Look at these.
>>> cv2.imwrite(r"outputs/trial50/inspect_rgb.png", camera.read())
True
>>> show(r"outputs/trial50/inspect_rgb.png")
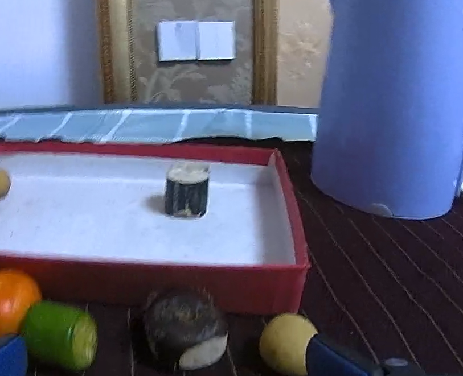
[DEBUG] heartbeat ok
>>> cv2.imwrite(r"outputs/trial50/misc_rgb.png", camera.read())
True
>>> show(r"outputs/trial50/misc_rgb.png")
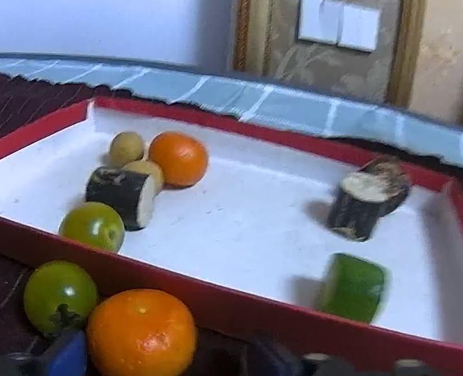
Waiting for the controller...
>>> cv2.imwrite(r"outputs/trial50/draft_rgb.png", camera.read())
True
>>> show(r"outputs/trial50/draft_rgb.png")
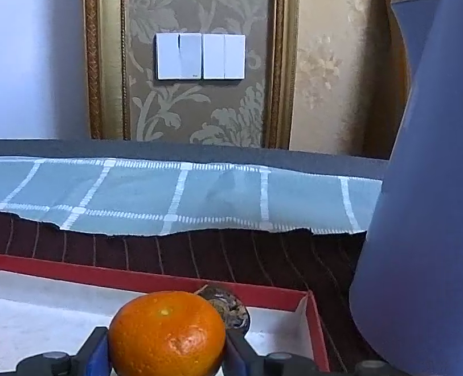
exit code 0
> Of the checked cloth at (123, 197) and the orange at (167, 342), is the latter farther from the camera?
No.
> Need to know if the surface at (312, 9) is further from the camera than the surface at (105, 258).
Yes.
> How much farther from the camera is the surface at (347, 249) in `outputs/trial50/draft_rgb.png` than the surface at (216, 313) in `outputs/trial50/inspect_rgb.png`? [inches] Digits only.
6.3
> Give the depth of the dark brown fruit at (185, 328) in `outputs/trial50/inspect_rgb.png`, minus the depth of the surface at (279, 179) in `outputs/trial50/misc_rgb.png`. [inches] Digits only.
-5.7
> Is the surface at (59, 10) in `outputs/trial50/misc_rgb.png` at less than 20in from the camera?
No.
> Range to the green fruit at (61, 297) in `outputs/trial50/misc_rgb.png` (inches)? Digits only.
6.4
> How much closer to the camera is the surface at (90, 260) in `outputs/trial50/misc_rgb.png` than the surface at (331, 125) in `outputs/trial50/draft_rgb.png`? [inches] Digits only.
32.1
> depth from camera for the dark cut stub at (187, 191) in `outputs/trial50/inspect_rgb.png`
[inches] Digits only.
12.3
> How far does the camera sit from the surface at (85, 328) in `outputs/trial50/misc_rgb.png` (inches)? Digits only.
6.6
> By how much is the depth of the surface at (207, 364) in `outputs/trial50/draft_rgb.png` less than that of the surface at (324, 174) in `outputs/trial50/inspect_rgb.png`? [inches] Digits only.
10.6
